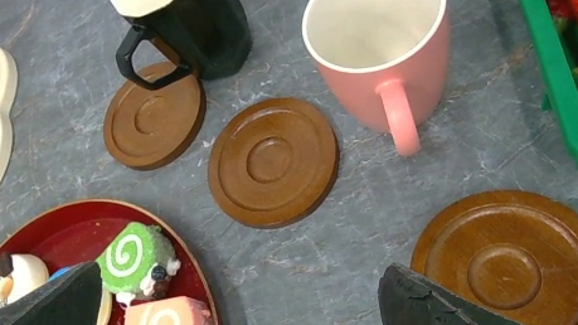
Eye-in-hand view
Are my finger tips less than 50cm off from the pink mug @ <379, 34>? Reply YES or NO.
YES
